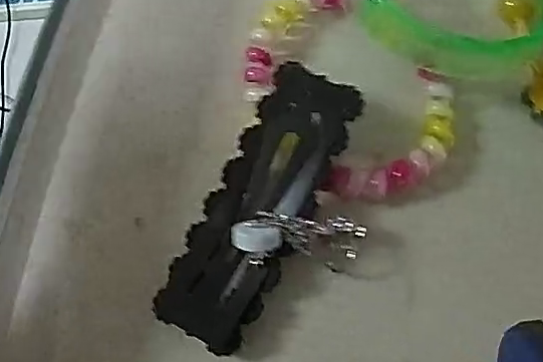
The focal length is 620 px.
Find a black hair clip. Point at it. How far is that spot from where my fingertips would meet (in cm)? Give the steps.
Where the fingertips would meet: pixel (237, 305), depth ~ 13.1 cm
Black hair clip: pixel (261, 209), depth ~ 16.7 cm
Ahead = object depth - fingertip depth = 16.7 - 13.1 = 3.6 cm
Right of the fingertips ~ 0.7 cm
Down from the fingertips ~ -1.7 cm
Total distance = sqrt(ahead**2 + right**2 + down**2) = sqrt(3.6**2 + 0.7**2 + (-1.7)**2) = 4.0 cm
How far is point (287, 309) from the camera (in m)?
0.167
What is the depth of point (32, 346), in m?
0.167
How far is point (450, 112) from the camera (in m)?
0.180
